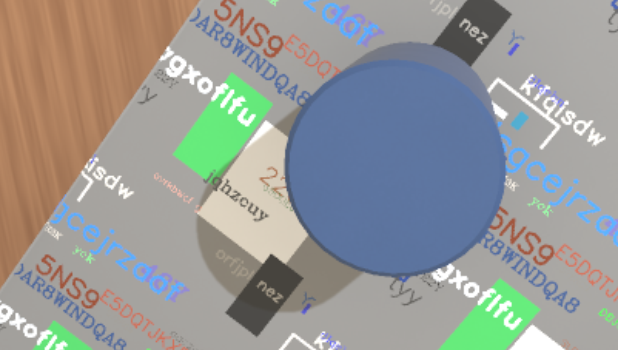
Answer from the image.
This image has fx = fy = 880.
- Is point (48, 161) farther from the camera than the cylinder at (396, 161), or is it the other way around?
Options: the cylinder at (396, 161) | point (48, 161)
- point (48, 161)
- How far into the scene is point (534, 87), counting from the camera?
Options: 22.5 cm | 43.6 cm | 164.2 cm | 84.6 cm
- 22.5 cm
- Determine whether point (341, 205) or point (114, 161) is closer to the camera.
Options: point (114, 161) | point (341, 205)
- point (341, 205)
